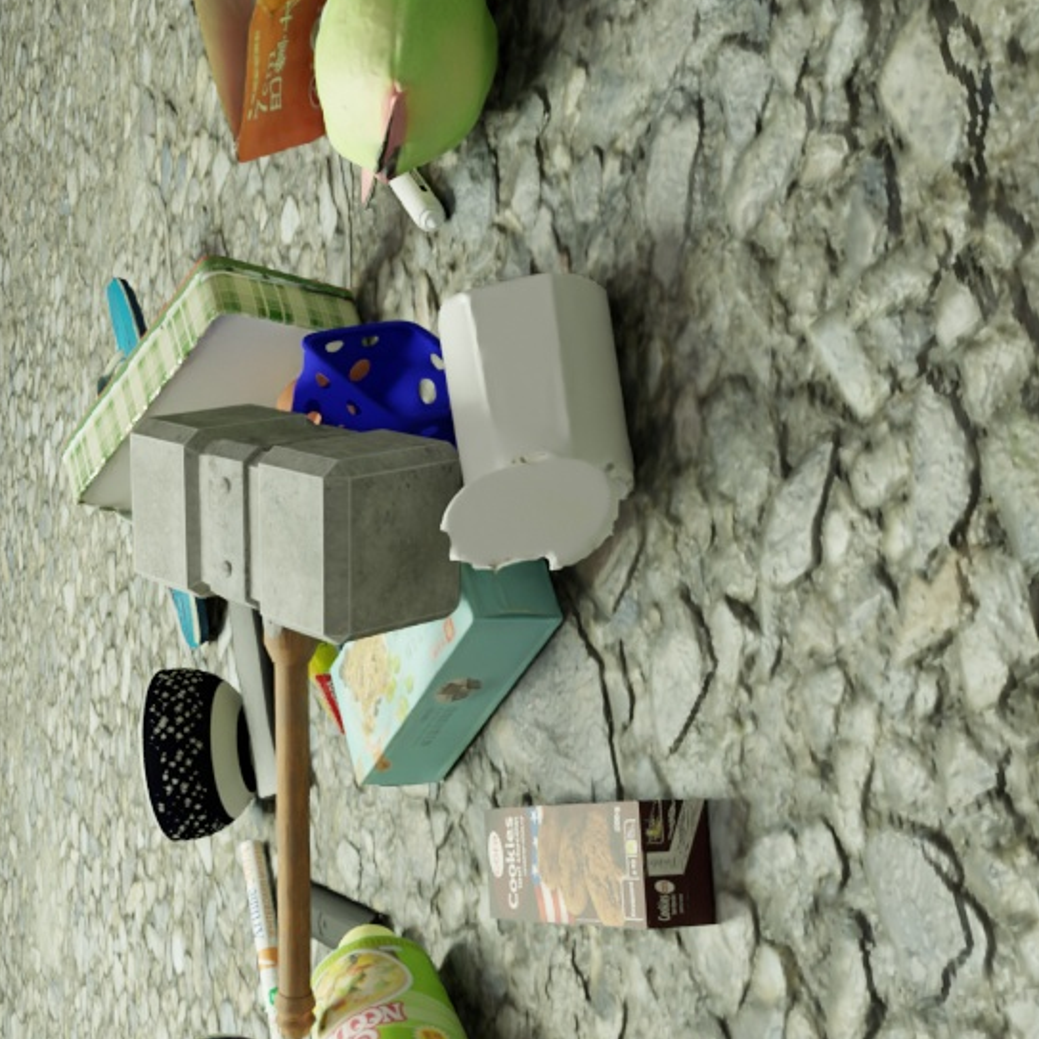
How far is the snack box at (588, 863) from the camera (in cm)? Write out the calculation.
Opposite edges: (487, 869), (711, 862)
Actual span across the view ~ 9.8 cm
Span in pixels = sqrt((711 - 487)**2 + (869 - 862)**2) = 224 px
Focal length ~ 1760 px
Distance from the camera = focal length * actual span / span in pixels = 1760 * 9.8 / 224 = 77.0 cm
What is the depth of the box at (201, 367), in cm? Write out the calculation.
Opposite edges: (78, 502), (303, 277)
Actual span across the view ~ 20.0 cm
Span in pixels = sqrt((303 - 78)**2 + (502 - 277)**2) = 318 px
Distance from the camera = focal length * actual span / span in pixels = 1760 * 20.0 / 318 = 110.7 cm
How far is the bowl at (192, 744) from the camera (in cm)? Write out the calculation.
Opposite edges: (182, 668), (205, 837)
Actual span across the view ~ 11.8 cm
Span in pixels = sqrt((205 - 182)**2 + (837 - 668)**2) = 171 px
Distance from the camera = focal length * actual span / span in pixels = 1760 * 11.8 / 171 = 121.5 cm
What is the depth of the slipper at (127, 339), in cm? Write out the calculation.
Opposite edges: (112, 277), (202, 645)
Actual span across the view ~ 29.0 cm
Span in pixels = sqrt((202 - 112)**2 + (645 - 277)**2) = 379 px
Distance from the camera = focal length * actual span / span in pixels = 1760 * 29.0 / 379 = 134.7 cm
